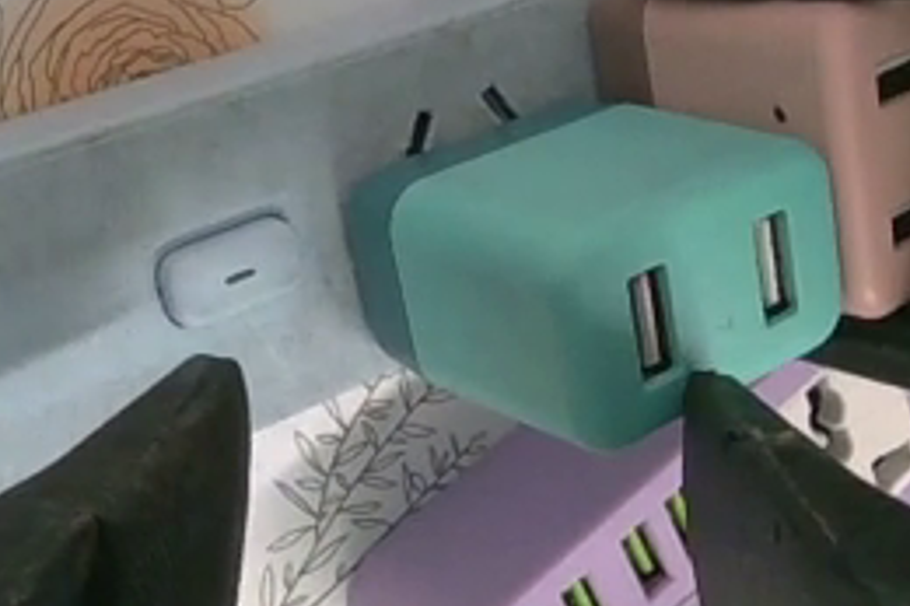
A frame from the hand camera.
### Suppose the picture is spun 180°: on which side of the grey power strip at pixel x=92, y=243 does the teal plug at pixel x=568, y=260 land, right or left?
left

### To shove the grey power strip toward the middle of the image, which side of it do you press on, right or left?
left

